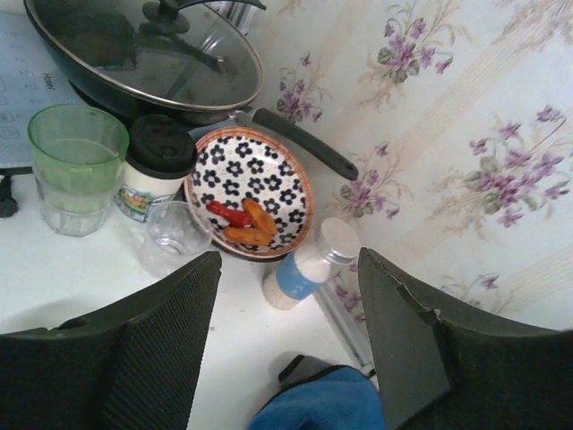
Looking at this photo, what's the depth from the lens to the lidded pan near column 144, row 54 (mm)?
518 mm.
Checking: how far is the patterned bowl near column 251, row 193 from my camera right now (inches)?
21.1 in.
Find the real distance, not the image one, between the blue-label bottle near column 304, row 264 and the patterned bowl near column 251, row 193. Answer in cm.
16.9 cm.
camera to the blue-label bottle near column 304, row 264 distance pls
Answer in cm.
41.7 cm.
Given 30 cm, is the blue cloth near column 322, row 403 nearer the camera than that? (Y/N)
N.
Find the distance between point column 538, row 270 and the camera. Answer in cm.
41.0 cm.
